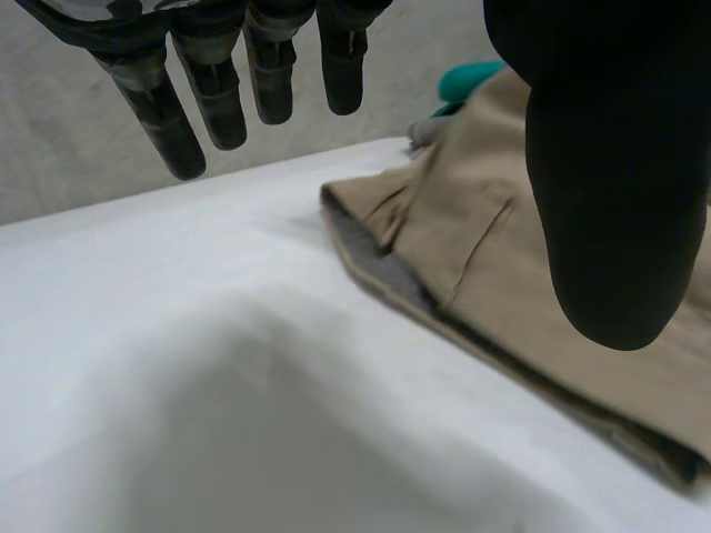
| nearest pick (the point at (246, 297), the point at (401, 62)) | The point at (246, 297) |
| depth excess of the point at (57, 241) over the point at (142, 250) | 6.2 cm |
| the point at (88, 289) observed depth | 30.6 cm |
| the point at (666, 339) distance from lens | 19.2 cm |
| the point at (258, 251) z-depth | 34.0 cm |
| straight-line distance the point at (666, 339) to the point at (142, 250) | 37.2 cm |
